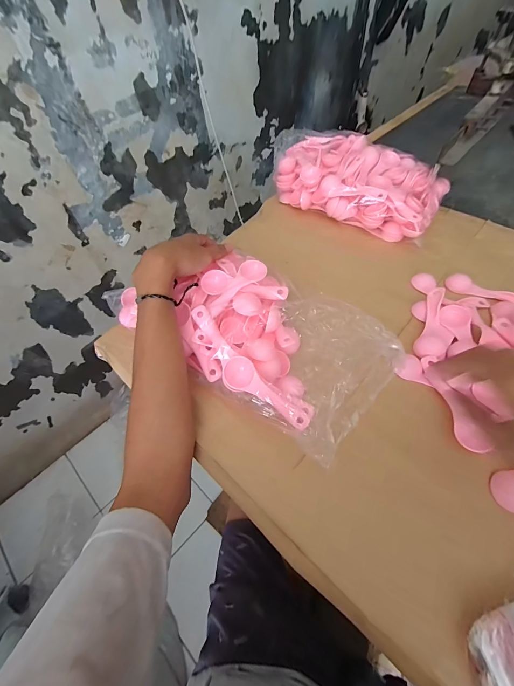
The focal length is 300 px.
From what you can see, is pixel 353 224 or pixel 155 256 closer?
pixel 155 256

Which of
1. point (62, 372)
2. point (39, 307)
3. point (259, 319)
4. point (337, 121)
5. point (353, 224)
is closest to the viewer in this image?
point (259, 319)

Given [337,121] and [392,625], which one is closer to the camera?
[392,625]

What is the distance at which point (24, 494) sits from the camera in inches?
47.30

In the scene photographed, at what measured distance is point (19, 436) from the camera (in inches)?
41.33

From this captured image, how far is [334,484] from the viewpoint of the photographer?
0.34 metres

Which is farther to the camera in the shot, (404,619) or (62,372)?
(62,372)

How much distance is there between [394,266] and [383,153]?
0.23 meters

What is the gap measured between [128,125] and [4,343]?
681 mm

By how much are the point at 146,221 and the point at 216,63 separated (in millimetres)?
480

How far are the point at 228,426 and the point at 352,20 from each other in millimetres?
1539

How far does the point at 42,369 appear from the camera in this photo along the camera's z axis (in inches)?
38.39

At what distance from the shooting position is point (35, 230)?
29.59 inches

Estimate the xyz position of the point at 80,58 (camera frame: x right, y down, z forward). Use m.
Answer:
(-0.380, -0.610, 0.647)

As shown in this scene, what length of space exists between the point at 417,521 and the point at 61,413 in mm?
1210

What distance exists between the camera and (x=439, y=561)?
28.0 cm

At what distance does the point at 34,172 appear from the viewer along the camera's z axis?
0.69m

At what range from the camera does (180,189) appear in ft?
3.19

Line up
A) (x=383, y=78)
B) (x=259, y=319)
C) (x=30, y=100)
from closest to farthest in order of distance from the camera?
(x=259, y=319), (x=30, y=100), (x=383, y=78)

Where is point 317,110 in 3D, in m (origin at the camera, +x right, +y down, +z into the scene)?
(0.244, -0.944, 1.226)

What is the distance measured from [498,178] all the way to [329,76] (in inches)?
35.58

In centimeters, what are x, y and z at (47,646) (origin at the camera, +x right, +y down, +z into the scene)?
(-14.3, 20.7, 20.5)

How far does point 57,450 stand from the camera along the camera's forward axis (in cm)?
121.9
